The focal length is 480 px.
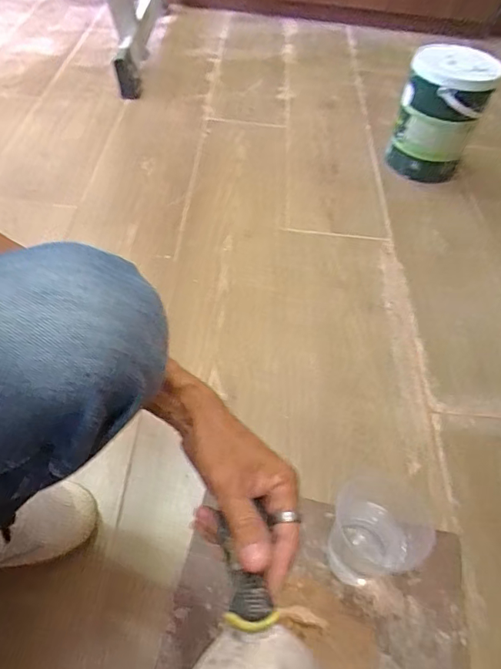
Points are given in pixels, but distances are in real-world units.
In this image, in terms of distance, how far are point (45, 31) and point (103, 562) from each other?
1.610 m

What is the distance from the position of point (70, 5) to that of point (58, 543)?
5.501ft

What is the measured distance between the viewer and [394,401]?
719 millimetres

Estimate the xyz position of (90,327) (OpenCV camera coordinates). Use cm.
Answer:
(-7.5, -0.3, 22.5)

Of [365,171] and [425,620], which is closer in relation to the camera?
[425,620]

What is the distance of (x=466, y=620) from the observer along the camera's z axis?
20.68 inches

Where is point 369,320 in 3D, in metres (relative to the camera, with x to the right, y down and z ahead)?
(0.202, -0.023, 0.832)

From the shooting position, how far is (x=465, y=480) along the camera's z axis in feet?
2.137

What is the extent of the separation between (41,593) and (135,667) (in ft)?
0.417

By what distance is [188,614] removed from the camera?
489mm

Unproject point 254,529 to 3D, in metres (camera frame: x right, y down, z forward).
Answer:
(0.002, 0.126, 0.307)

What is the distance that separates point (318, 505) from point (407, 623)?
0.506 feet

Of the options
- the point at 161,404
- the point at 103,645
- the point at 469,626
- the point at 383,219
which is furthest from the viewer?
the point at 383,219

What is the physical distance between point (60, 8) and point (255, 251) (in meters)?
1.259

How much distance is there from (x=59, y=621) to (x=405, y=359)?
596 millimetres

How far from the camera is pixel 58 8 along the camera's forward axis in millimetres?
1588

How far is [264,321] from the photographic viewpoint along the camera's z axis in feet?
2.586

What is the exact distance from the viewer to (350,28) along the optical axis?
6.234 ft

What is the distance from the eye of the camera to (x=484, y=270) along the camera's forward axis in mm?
999

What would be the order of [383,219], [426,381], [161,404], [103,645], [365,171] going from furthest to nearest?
[365,171]
[383,219]
[426,381]
[103,645]
[161,404]

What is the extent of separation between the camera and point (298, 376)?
0.726 metres

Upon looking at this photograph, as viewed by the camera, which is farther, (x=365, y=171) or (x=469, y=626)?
(x=365, y=171)
